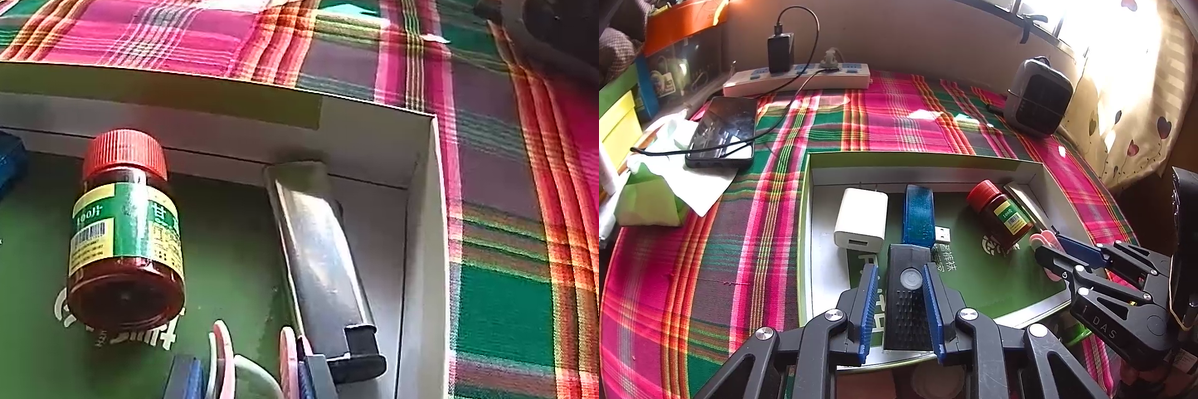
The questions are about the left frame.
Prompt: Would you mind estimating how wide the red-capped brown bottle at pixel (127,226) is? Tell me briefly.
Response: Around 2.9 cm, I'd say.

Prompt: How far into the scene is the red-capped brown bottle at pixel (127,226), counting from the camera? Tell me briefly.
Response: Depth: 12.8 cm.

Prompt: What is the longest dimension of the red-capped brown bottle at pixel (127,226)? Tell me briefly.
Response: around 6.4 cm

